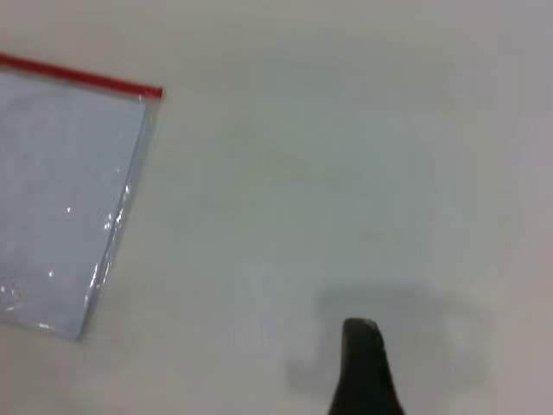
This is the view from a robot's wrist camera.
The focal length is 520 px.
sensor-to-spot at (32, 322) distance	46 cm.
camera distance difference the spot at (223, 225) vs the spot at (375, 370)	37 cm.
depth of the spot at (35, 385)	45 cm.
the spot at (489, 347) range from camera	45 cm.
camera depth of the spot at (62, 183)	48 cm.
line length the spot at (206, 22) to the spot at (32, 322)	32 cm.
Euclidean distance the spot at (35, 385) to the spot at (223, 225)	21 cm.
